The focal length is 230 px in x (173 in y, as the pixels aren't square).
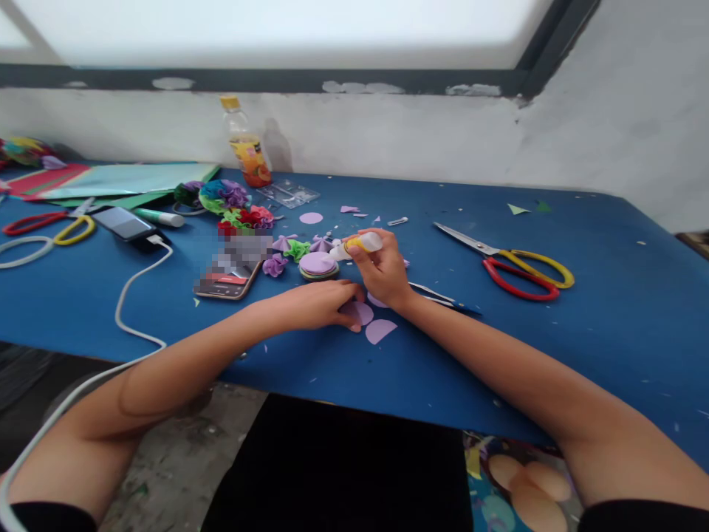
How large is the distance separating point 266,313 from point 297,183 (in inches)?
18.31

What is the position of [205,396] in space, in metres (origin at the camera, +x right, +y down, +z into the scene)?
(-0.587, 0.677, 0.874)

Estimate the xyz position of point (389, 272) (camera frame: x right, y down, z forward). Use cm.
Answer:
(4.0, 1.1, 27.6)

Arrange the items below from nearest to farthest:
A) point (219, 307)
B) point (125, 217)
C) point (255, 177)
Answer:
1. point (219, 307)
2. point (125, 217)
3. point (255, 177)

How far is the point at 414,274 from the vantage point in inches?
14.55

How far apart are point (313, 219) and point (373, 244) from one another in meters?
0.229

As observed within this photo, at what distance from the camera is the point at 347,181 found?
0.563 meters

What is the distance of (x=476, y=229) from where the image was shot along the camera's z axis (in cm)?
45.2

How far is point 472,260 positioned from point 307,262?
26.2 centimetres

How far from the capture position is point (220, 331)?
0.691 feet

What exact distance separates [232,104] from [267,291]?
442mm

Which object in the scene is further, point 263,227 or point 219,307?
point 263,227

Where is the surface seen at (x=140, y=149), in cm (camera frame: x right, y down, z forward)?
(-60.2, -43.2, 60.4)

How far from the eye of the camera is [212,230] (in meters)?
0.412

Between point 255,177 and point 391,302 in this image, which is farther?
point 255,177

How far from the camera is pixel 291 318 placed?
0.721 ft

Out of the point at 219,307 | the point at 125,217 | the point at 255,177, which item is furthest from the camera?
the point at 255,177

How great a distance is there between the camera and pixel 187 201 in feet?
1.413

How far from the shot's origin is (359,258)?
272mm

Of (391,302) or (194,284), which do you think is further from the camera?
(194,284)

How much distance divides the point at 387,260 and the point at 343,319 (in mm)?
105

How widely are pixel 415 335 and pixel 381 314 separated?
0.051m

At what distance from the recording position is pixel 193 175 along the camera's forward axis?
1.787 ft
